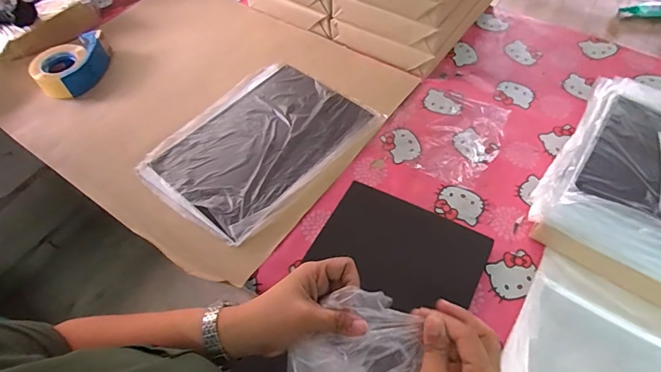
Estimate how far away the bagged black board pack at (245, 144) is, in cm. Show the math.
Edges: (176, 211), (324, 84)
Actual size ≈ 38.5 cm
Size in pixels = √((324 − 176)² + (211 − 84)²) = 195 px
Focal length ≈ 420 px
Depth = focal length × actual size / size in pixels = 420 × 38.5 / 195 = 82.9 cm
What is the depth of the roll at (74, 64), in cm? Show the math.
Edges: (35, 82), (110, 49)
Actual size ≈ 18.1 cm
Size in pixels = √((110 − 35)² + (82 − 49)²) = 82 px
Depth = focal length × actual size / size in pixels = 420 × 18.1 / 82 = 92.7 cm
